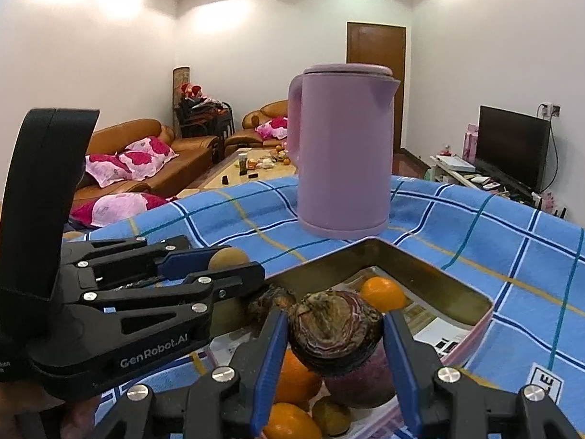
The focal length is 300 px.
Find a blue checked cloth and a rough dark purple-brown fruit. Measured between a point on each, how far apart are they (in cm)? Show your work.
Blue checked cloth: at (582, 309), depth ≈ 24.7 cm
Rough dark purple-brown fruit: at (336, 330), depth ≈ 11.4 cm
Difference in the image plane ≈ 29.4 cm
Depth difference = 24.7 − 11.4 = 13.3 cm
Straight-line distance = √(difference in the image plane² + depth difference²) = √(29.4² + 13.3²) = 32.3 cm
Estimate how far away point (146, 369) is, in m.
0.090
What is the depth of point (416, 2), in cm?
310.5
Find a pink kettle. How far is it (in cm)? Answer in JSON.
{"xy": [339, 107], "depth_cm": 32.7}
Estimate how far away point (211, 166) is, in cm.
306.9
